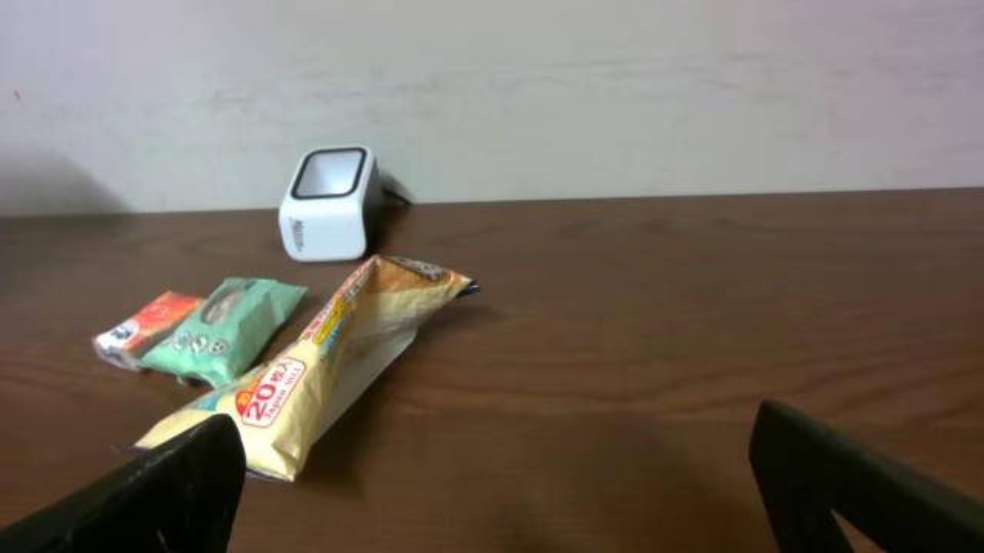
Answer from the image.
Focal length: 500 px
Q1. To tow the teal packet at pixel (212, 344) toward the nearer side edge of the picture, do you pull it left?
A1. Yes.

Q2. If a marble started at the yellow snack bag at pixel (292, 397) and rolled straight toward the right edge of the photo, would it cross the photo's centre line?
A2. Yes.

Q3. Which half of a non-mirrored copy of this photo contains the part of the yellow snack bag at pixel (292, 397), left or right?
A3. Left.

